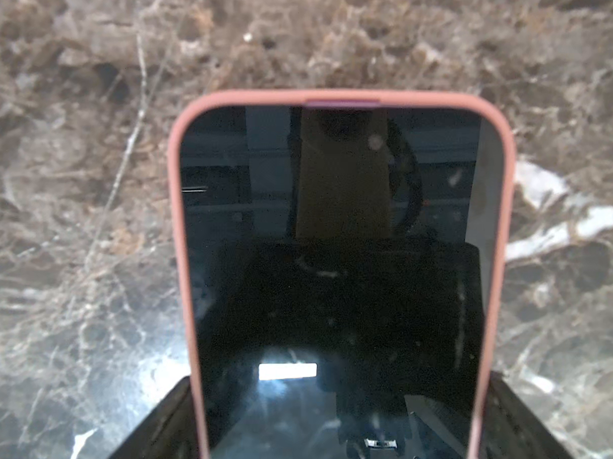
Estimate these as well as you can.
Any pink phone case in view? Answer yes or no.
yes
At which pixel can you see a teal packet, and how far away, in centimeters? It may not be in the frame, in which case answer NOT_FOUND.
NOT_FOUND
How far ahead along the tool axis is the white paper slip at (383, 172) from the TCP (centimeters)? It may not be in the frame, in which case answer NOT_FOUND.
NOT_FOUND
